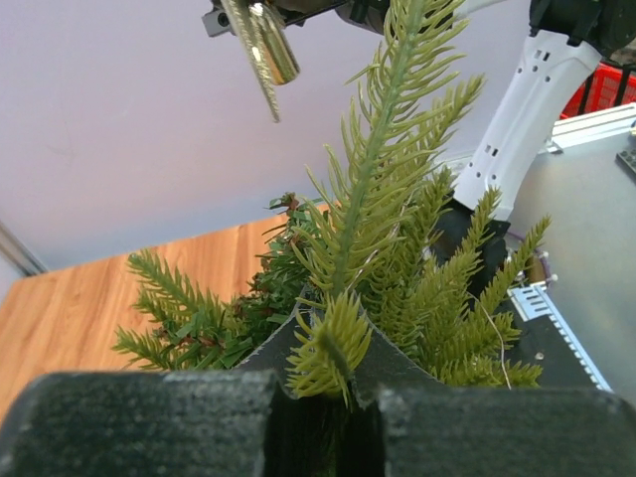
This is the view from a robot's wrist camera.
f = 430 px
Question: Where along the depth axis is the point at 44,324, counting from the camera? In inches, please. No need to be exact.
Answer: Roughly 28 in from the viewpoint.

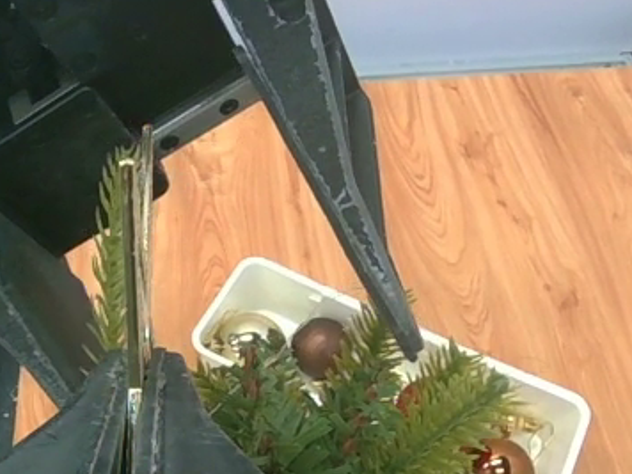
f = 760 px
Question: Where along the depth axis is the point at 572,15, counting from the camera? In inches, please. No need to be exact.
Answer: Roughly 36 in from the viewpoint.

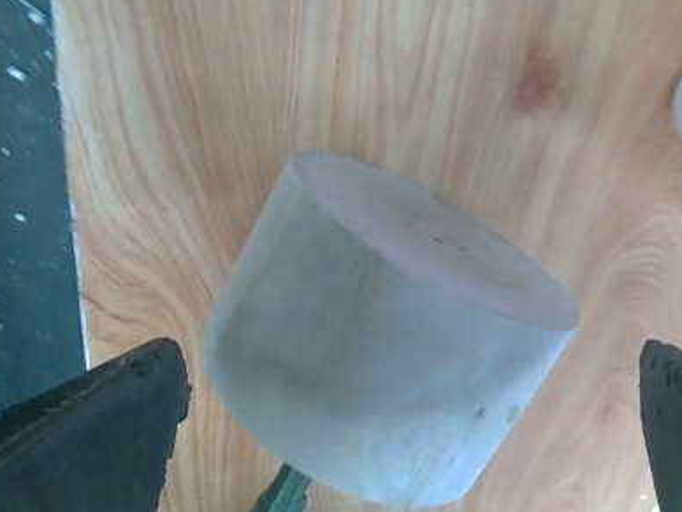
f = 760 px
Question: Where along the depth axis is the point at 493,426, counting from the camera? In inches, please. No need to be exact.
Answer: Roughly 6 in from the viewpoint.

